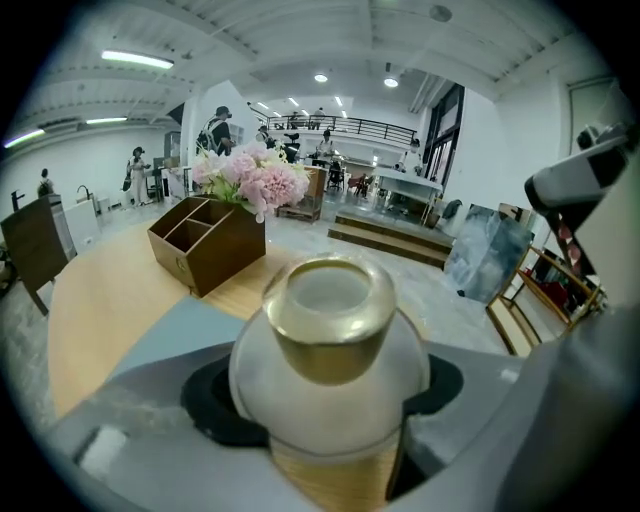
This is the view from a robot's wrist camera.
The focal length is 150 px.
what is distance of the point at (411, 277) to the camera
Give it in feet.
It's 4.0 ft away.

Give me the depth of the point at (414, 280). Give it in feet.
That's 3.9 ft.

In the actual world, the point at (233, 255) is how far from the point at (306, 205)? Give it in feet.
My estimate is 6.8 ft.

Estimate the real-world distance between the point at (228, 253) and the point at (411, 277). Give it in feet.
Around 4.5 ft, point to point.

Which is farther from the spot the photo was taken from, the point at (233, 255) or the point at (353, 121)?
The point at (353, 121) is the more distant one.

